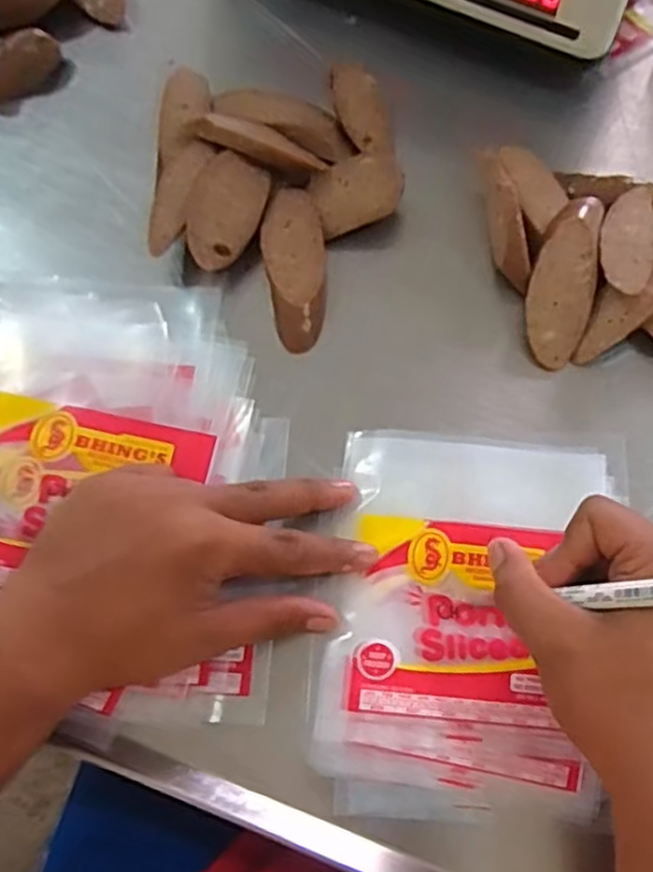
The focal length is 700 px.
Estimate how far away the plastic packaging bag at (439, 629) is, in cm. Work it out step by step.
Edges: (442, 436), (442, 817)
Actual size ≈ 21.4 cm
Apparent size = 817 - 436 = 381 px
Depth = focal length × actual size / apparent size = 700 × 21.4 / 381 = 39.3 cm
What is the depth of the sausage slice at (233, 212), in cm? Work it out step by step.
Edges: (249, 162), (196, 265)
Actual size ≈ 7.2 cm
Apparent size = √((249 - 196)² + (265 - 162)²) = 116 px
Depth = focal length × actual size / apparent size = 700 × 7.2 / 116 = 43.4 cm
